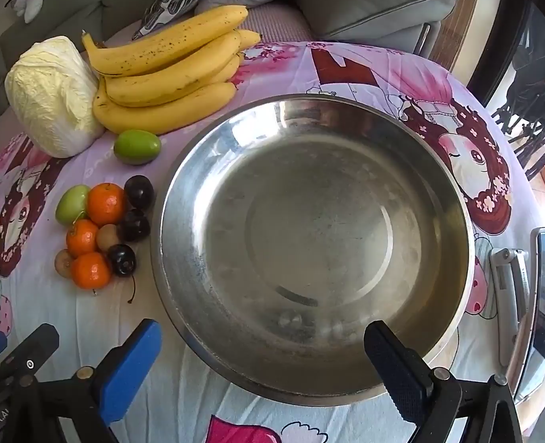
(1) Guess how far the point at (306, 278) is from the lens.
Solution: About 17 cm from the camera.
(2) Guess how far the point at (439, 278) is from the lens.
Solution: About 15 cm from the camera.
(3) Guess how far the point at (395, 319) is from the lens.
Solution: About 15 cm from the camera.
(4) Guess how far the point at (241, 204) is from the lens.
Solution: About 19 cm from the camera.
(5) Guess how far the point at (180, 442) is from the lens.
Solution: About 11 cm from the camera.
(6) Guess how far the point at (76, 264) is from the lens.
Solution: About 15 cm from the camera.
